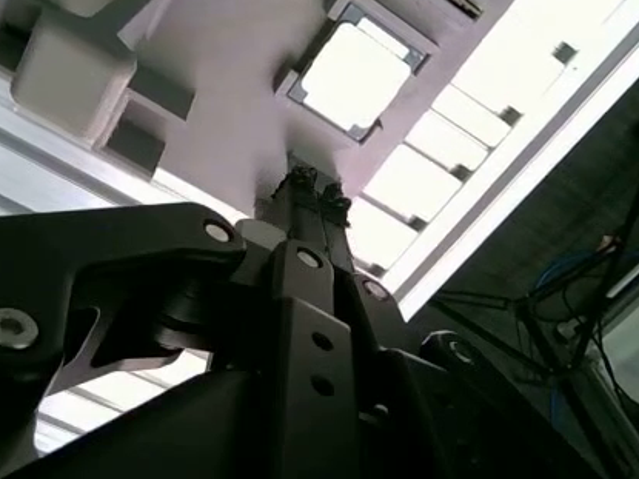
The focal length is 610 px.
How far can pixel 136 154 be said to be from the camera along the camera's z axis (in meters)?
0.302

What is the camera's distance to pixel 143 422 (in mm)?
71

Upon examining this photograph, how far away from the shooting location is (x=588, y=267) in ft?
4.330

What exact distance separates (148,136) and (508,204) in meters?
0.212

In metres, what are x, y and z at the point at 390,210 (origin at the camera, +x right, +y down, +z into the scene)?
(0.041, -0.017, 0.372)

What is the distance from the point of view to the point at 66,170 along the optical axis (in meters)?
0.342

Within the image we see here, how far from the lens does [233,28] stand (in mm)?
303

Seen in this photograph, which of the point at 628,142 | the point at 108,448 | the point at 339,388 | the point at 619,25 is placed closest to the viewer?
the point at 108,448

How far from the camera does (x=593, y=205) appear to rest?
1.367m

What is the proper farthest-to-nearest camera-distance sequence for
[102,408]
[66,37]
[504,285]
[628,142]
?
[504,285], [628,142], [102,408], [66,37]

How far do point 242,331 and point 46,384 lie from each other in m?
0.043

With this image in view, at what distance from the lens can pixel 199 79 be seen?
0.315 metres

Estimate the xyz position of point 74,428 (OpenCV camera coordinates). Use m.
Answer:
(-0.186, 0.144, 0.445)

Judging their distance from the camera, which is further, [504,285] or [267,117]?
[504,285]

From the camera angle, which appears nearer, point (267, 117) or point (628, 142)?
point (267, 117)

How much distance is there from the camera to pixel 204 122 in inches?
12.85

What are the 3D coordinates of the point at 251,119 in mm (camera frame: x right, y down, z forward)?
(-37, -64, 327)

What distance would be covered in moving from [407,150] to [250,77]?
0.098m

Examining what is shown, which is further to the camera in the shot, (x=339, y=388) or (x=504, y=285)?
(x=504, y=285)

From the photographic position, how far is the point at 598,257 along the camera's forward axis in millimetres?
1299

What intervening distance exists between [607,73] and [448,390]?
0.292 metres

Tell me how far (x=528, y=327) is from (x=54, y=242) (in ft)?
4.236

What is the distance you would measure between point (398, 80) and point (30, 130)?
20.1cm
